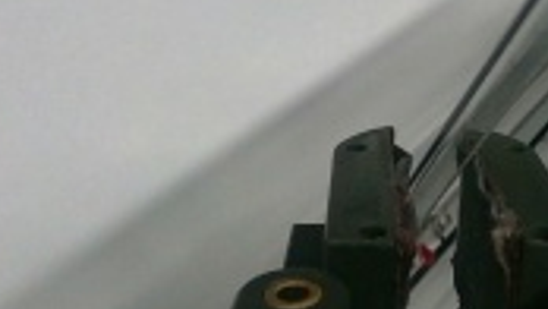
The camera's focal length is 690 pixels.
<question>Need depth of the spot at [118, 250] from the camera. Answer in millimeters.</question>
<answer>About 183 millimeters.</answer>
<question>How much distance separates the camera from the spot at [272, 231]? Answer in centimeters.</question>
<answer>That's 19.4 centimeters.</answer>
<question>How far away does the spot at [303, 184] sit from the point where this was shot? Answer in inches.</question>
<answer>Roughly 8.1 inches from the viewpoint.</answer>
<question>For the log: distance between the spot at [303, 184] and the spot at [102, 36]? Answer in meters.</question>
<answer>0.082 meters or so.</answer>
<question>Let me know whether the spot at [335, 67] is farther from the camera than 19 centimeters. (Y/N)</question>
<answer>Y.</answer>
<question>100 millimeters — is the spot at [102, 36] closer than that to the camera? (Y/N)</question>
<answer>N.</answer>
